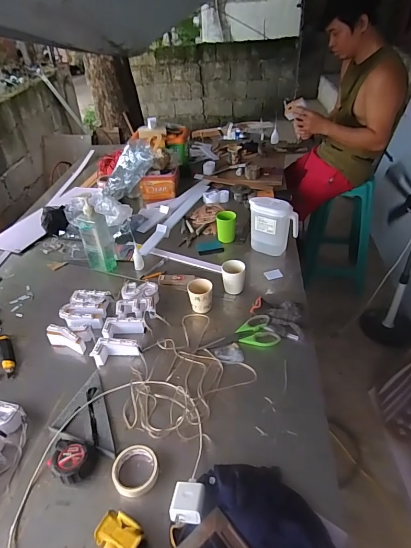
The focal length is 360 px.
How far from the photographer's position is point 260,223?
1.26 meters

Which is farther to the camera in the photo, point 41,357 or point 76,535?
point 41,357

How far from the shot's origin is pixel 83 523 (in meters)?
0.67

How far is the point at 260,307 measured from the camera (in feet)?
3.52

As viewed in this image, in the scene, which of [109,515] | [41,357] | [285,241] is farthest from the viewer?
[285,241]

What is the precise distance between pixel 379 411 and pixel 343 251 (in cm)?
100.9

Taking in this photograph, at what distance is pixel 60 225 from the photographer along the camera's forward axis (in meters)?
1.51

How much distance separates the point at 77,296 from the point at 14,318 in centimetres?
20.4

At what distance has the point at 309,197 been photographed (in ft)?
6.75

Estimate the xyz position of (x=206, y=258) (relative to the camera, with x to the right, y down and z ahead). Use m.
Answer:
(0.003, -0.059, 1.335)

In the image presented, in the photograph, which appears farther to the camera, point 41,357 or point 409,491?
point 409,491

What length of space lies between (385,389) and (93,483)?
4.284ft

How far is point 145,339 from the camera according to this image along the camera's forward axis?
1.00 m

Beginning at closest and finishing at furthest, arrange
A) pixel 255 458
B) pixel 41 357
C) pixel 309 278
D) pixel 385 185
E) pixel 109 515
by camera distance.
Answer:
pixel 109 515 → pixel 255 458 → pixel 41 357 → pixel 385 185 → pixel 309 278

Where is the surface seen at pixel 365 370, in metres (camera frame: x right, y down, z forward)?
(0.791, 0.478, 1.773)

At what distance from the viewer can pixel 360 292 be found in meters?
2.01

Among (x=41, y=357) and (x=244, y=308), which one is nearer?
(x=41, y=357)

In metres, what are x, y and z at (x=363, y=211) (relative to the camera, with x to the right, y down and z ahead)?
(0.894, -0.353, 2.024)

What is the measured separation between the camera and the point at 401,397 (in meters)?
1.47

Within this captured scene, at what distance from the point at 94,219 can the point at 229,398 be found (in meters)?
0.73

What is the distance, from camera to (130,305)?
3.554 feet

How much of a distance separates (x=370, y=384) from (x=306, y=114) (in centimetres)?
132.8

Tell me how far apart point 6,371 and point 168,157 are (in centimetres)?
118.9
